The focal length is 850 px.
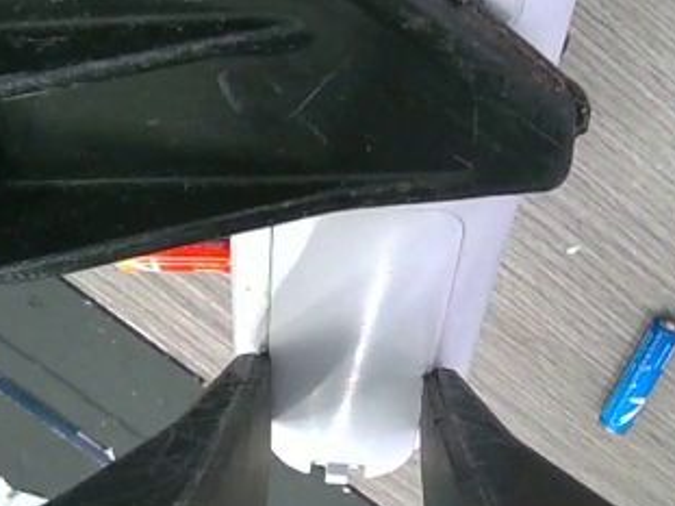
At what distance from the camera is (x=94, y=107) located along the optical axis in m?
0.099

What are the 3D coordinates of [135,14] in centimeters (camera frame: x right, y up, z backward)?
(-2.1, 2.5, -9.0)

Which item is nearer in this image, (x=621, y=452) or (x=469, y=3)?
(x=469, y=3)

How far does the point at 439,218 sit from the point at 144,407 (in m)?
0.231

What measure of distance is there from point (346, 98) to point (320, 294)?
4.6 centimetres

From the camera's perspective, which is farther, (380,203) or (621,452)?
(621,452)

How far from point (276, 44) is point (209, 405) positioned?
0.168 ft

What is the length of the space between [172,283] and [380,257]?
183 millimetres

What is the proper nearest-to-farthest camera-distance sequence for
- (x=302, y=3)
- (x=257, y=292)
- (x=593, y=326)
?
(x=302, y=3)
(x=257, y=292)
(x=593, y=326)

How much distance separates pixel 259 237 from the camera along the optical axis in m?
0.132

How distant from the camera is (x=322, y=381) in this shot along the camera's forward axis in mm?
145

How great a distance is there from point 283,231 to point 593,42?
14.2cm

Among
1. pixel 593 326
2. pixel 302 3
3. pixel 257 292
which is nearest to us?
pixel 302 3

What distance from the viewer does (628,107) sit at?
24.0 centimetres

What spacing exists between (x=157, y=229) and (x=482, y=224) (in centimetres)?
4.8

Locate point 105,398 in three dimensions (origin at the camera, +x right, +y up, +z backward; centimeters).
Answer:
(-8.9, -5.6, -32.8)

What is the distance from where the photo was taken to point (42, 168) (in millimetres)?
105

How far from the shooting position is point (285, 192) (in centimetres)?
10.3

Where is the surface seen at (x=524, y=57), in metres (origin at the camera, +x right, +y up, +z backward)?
(0.021, 0.022, -0.094)

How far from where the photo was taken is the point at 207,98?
97mm

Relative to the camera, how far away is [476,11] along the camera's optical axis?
0.304ft

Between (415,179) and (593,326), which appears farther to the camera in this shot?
(593,326)

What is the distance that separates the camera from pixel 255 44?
0.297ft
